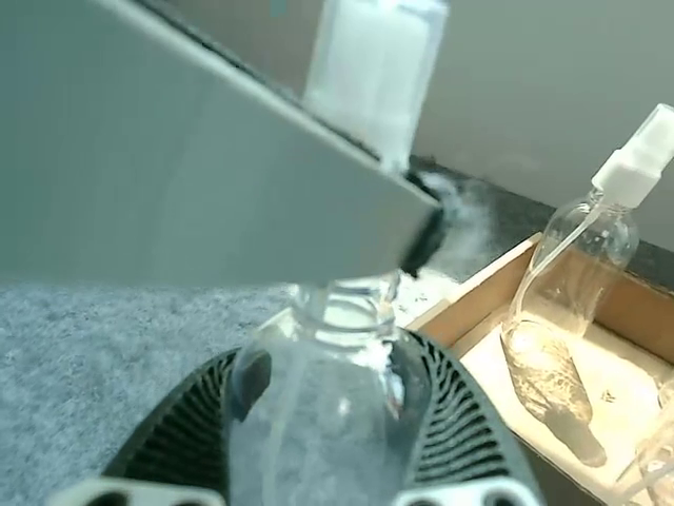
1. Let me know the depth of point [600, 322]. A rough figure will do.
About 0.30 m.
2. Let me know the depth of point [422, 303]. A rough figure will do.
About 0.31 m.
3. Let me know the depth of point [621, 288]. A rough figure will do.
About 0.29 m.
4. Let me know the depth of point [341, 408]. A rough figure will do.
About 0.10 m.
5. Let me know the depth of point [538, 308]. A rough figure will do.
About 0.28 m.
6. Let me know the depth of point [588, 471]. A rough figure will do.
About 0.22 m.
